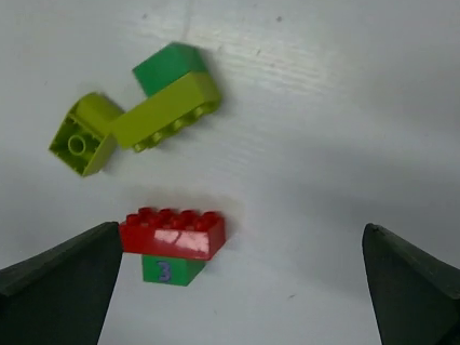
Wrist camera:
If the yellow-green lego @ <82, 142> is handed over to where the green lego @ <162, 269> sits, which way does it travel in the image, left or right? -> right
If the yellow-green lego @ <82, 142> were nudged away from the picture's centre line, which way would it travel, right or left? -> left
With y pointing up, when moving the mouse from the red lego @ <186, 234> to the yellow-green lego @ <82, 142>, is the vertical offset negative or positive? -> positive
